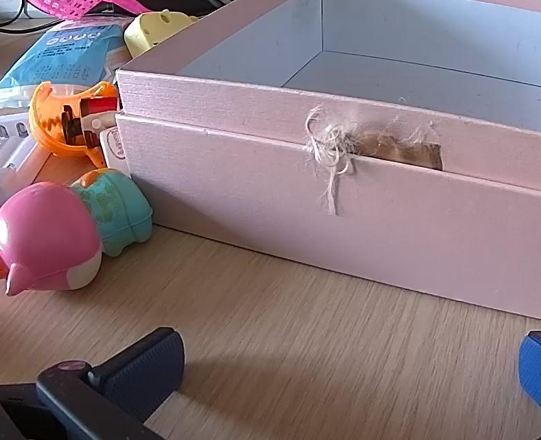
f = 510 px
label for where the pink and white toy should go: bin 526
<question>Who's closer to the camera, the point at <404, 102> or the open pink box at <412, 188>?</question>
<answer>the open pink box at <412, 188></answer>
<question>Which one is farther, camera-wise: the point at <536, 263> or the point at <358, 304>?</question>
<answer>the point at <358, 304></answer>
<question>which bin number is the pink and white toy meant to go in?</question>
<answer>bin 526</answer>
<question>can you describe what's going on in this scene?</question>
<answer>a large open box sits on a light wood-look surface, with a torn patch and frayed string on its front. to its left is a cluster of colourful plastic things, including a rounded pink and white one and a teal one. dark and blue gripper fingers poke in at the lower edges.</answer>
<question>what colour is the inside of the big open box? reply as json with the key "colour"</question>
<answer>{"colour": "light blue"}</answer>
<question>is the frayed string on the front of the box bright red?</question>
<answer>no, the frayed string is a pale off-white.</answer>
